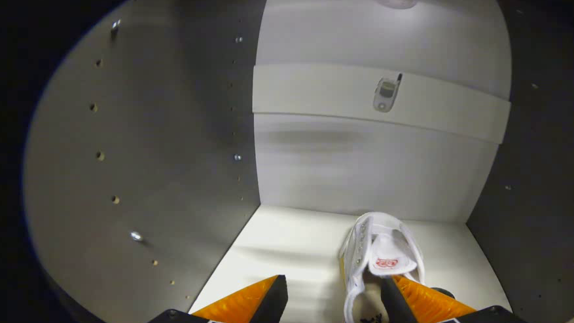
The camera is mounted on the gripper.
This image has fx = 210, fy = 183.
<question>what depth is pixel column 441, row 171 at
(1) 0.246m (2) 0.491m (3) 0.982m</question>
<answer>(1) 0.246m</answer>
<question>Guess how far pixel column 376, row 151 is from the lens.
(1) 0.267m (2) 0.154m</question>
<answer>(1) 0.267m</answer>
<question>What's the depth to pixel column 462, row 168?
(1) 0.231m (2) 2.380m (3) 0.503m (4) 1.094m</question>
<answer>(1) 0.231m</answer>
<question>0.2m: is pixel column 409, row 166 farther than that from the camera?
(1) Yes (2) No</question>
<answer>(1) Yes</answer>
